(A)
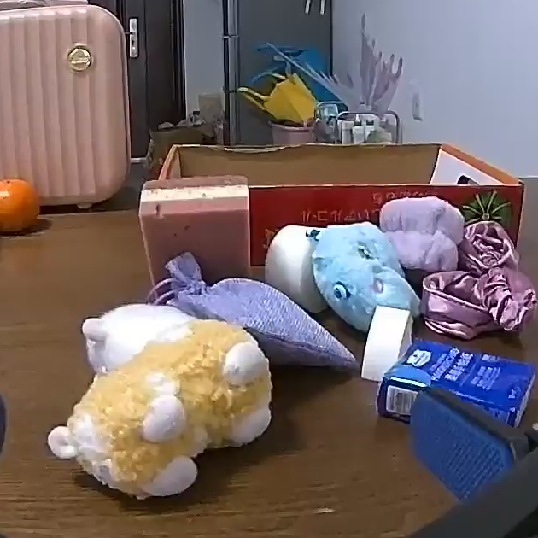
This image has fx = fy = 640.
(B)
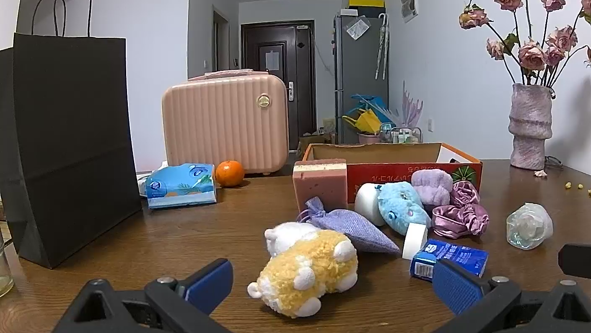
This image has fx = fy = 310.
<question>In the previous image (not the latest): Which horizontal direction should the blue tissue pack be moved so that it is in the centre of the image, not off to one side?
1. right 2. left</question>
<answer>2.</answer>
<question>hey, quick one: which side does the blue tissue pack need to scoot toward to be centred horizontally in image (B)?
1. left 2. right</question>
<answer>2.</answer>
